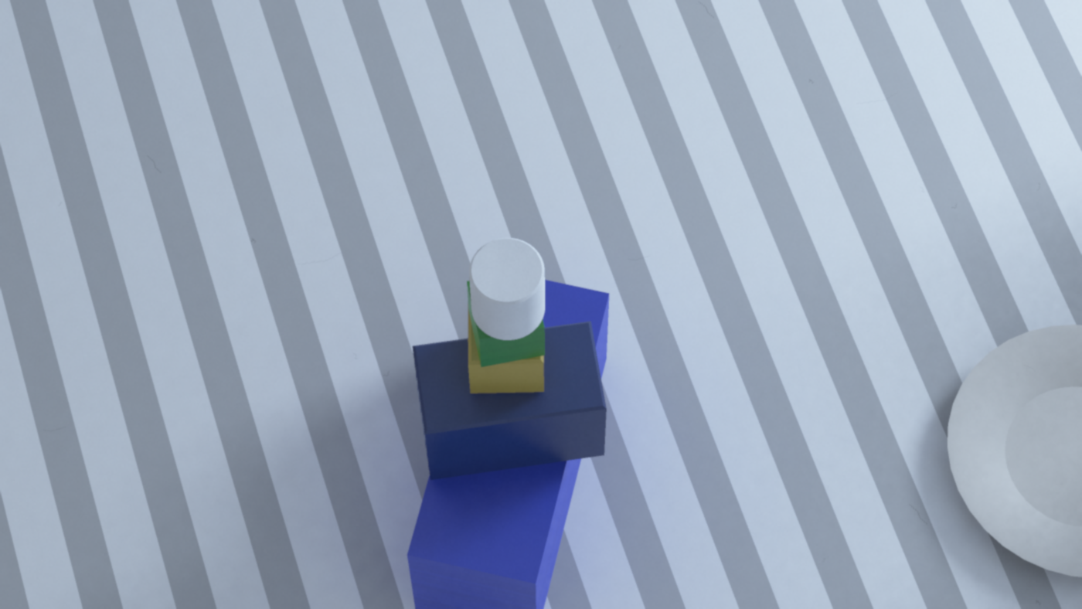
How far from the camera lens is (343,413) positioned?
1.313 m

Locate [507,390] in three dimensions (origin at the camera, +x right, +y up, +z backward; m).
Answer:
(-0.016, -0.040, -1.164)

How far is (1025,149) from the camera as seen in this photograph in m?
1.381

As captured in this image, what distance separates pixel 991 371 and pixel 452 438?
0.312 meters

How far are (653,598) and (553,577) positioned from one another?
0.170ft

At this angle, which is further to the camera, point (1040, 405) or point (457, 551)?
point (1040, 405)

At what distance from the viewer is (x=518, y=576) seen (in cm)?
118.9

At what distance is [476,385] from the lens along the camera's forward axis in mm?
1157

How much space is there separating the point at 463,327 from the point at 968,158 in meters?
0.296

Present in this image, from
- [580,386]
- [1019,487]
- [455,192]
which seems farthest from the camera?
[455,192]

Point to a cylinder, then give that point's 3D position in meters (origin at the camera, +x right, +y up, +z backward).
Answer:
(507, 288), at (-0.015, 0.007, -1.078)

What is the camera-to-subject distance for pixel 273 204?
136.8cm

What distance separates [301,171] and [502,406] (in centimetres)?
27.1

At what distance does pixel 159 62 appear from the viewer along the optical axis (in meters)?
1.409

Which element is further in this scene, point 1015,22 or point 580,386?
point 1015,22

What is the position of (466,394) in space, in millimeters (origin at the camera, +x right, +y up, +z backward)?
(-35, -42, -1167)

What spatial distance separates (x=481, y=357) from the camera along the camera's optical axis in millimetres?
1126

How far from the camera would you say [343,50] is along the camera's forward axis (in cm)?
141.2
